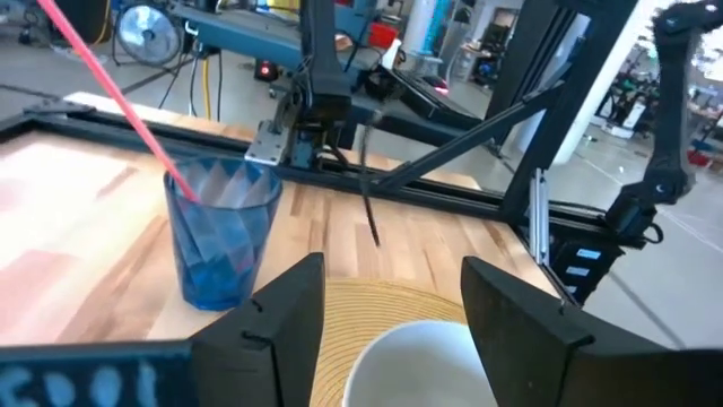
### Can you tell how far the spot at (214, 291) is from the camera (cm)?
About 31 cm from the camera.

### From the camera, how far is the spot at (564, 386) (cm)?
6 cm, roughly.

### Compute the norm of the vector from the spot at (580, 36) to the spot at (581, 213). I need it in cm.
About 34 cm, straight-line.

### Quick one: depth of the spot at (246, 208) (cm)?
Looks like 27 cm.

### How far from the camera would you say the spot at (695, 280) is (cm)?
Roughly 247 cm from the viewpoint.

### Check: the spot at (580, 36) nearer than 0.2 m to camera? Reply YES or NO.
NO.

